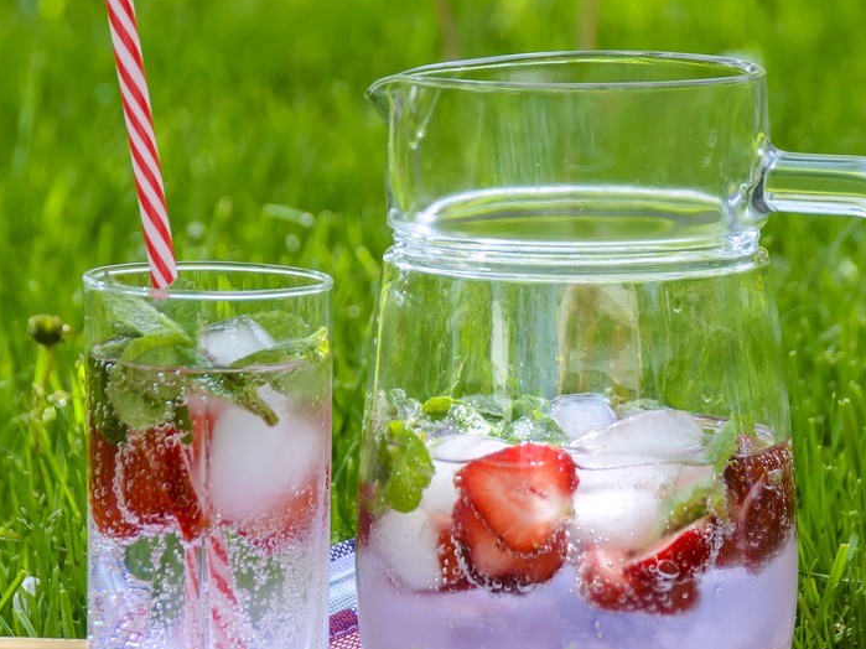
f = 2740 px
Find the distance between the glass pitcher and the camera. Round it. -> 0.81m from the camera.
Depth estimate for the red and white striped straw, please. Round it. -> Roughly 0.85m from the viewpoint.
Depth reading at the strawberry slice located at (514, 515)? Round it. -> About 0.79m from the camera.
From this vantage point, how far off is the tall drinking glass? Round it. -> Depth: 0.81m.
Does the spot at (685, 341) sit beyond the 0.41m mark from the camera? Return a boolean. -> True
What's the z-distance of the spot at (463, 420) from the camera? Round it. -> Around 0.81m.
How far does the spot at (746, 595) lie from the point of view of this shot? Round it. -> Approximately 0.81m.
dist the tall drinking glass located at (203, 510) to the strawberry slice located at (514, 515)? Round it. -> It comes to 0.09m.
